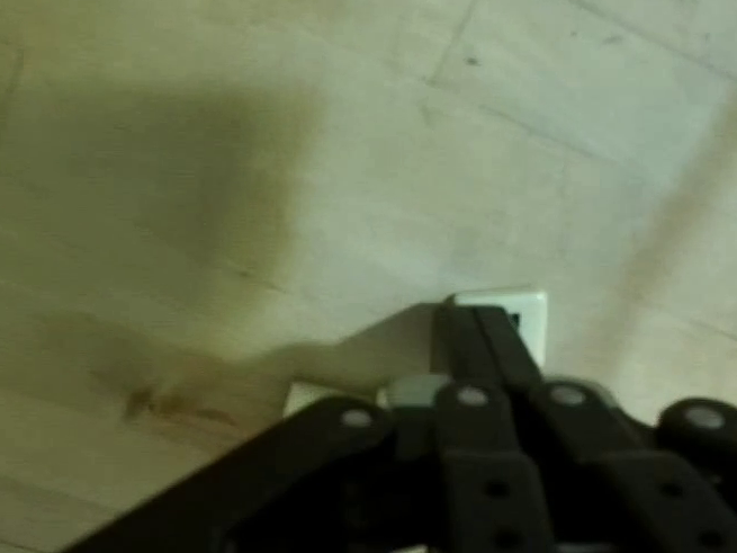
**Question:** Camera distance of pixel column 668, row 55 (centimetres)?
**Answer:** 15.6

**Question:** Where along the depth axis is pixel column 671, row 74, counting from the camera (centimetres)?
**Answer:** 15.8

**Question:** How far back from the lens is pixel column 308, row 116 (centimetres)?
**Answer:** 15.3

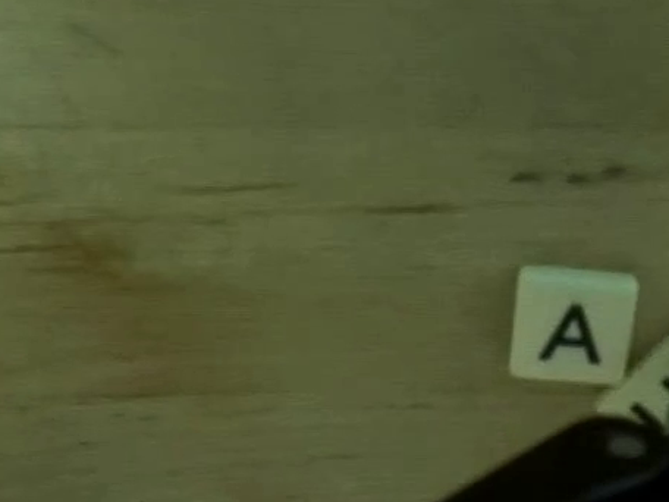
**Question:** Camera distance of pixel column 163, row 87 (centimetres)?
**Answer:** 16.5

**Question:** Where along the depth axis is pixel column 109, row 143, counting from the camera (centimetres)?
**Answer:** 17.0

**Question:** How far back from the lens is pixel column 316, row 55 (centimetres)?
**Answer:** 15.9

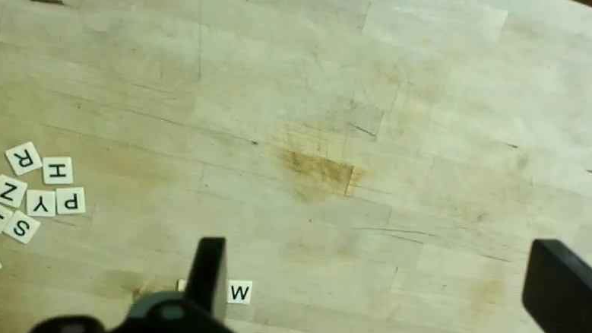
**Question:** Camera distance of the pale wooden table located at column 204, row 63 (centimetres)?
**Answer:** 39.1

**Question:** Where along the depth axis is pixel column 148, row 283, counting from the camera (centimetres)?
**Answer:** 41.1

**Question:** How far back from the lens is pixel column 156, row 226 (centimetres)?
**Answer:** 40.5

